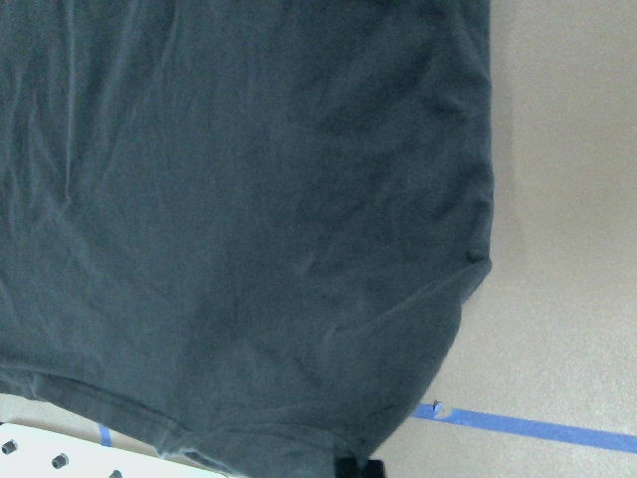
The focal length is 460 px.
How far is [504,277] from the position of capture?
0.783 ft

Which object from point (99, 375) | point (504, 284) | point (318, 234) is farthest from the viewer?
point (99, 375)

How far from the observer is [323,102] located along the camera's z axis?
0.824 feet

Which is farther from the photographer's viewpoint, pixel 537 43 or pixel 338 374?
pixel 338 374

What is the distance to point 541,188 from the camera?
22.4 centimetres

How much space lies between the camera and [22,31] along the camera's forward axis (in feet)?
1.015

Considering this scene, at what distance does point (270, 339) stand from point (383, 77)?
171 mm

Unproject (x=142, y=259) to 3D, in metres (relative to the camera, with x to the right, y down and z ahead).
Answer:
(-0.122, 0.015, 0.317)

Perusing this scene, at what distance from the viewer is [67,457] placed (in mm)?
390

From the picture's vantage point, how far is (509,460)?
25.9 centimetres

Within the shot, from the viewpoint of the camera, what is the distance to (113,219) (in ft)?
1.043

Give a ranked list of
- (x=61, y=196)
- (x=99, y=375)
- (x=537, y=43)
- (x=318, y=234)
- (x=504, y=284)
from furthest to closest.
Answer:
(x=99, y=375), (x=61, y=196), (x=318, y=234), (x=504, y=284), (x=537, y=43)

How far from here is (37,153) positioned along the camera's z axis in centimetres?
32.8

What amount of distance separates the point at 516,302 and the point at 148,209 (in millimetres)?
232

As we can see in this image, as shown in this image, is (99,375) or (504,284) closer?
(504,284)

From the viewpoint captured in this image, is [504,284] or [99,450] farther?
[99,450]

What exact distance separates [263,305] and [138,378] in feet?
0.420

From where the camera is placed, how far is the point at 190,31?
0.268 meters

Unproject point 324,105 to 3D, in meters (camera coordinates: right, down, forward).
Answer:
(0.003, -0.072, 0.251)

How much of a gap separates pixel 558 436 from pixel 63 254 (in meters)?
0.345

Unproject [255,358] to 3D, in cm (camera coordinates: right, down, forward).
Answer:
(-4.2, 7.9, 30.1)

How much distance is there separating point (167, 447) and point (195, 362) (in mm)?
80

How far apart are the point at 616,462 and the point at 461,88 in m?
0.210
